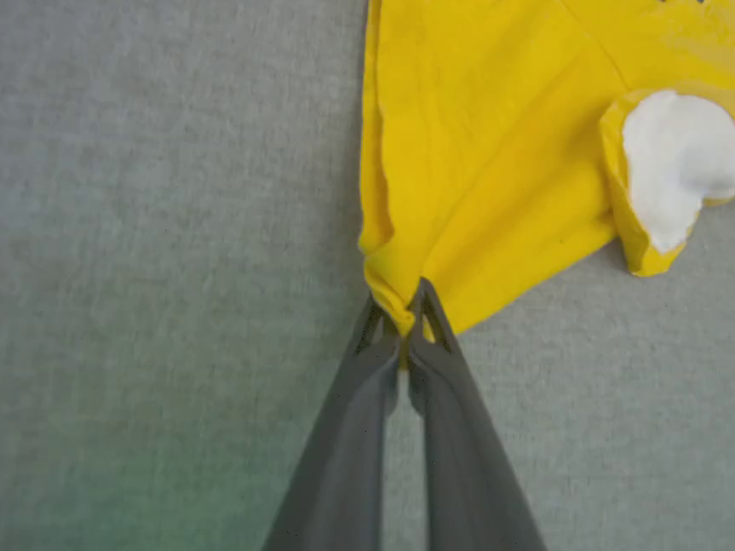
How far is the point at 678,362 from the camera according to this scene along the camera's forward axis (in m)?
0.157

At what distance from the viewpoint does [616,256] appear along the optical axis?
0.510 ft

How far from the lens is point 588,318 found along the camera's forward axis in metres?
0.146

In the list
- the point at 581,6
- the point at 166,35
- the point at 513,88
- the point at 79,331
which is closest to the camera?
the point at 79,331

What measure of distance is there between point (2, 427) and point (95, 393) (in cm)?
1.9

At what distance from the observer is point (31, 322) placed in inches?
3.78

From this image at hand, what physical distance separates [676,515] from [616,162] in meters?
0.130

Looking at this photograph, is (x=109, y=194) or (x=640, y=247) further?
(x=640, y=247)

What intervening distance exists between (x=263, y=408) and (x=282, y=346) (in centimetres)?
1.6

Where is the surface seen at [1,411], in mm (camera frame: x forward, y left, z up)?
(91, 79, -29)

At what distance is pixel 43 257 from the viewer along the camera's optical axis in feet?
0.325

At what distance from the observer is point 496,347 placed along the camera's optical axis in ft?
0.432

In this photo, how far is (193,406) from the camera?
0.103 m

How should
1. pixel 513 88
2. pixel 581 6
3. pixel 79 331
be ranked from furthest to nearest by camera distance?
pixel 581 6, pixel 513 88, pixel 79 331

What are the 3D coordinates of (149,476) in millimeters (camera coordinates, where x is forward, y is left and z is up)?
(97, 50, -46)

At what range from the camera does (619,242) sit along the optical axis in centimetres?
15.7

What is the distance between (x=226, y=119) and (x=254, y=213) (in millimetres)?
29

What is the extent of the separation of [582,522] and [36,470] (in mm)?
152

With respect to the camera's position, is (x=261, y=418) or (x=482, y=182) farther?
(x=482, y=182)

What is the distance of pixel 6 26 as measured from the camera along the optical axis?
0.107 metres

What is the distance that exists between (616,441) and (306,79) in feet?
0.522

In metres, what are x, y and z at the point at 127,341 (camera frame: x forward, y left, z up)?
(0.101, 0.057, -0.016)

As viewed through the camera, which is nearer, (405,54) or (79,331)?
(79,331)
